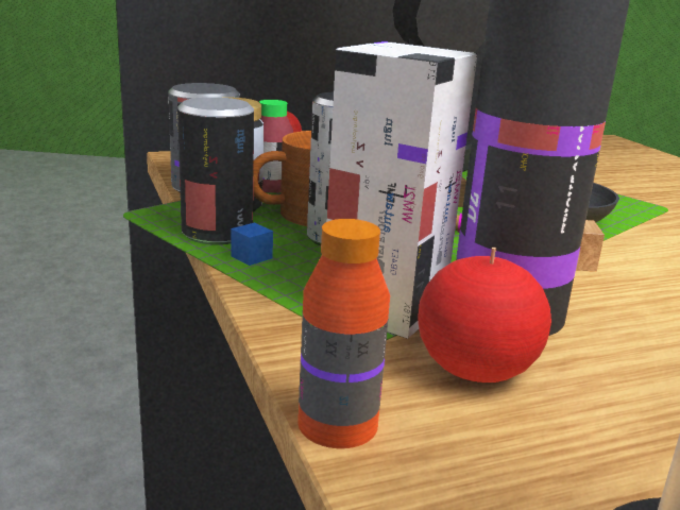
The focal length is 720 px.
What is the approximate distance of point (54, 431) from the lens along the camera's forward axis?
6.190 ft

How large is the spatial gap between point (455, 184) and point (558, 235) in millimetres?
80

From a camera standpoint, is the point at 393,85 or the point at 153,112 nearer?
the point at 393,85

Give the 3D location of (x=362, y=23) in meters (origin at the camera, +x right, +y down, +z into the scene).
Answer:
(0.037, -0.377, 1.172)

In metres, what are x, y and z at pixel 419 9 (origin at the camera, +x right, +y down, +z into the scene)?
(0.091, -0.283, 0.827)

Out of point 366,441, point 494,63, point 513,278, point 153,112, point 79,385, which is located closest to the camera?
point 366,441

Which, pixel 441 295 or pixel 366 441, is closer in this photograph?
pixel 366 441

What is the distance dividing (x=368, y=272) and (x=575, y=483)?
15.7 cm

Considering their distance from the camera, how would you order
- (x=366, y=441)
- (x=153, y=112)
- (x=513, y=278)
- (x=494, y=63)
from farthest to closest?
(x=153, y=112)
(x=494, y=63)
(x=513, y=278)
(x=366, y=441)

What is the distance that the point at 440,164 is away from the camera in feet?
1.574

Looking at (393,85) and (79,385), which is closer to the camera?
(393,85)

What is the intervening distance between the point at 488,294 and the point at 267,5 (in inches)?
32.17

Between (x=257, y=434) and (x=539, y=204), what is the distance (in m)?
1.049

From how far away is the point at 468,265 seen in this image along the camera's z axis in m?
0.448

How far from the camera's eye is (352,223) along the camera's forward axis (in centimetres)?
37.5

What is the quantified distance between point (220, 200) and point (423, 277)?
216 millimetres

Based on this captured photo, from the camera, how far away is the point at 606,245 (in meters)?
0.709

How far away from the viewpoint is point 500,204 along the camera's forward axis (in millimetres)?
489

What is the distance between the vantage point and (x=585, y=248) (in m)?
0.635

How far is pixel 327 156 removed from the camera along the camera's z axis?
0.624 metres

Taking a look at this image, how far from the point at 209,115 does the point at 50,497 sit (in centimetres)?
138.1

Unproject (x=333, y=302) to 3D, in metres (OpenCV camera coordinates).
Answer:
(-0.003, 0.024, 0.362)

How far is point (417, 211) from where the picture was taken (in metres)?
0.474
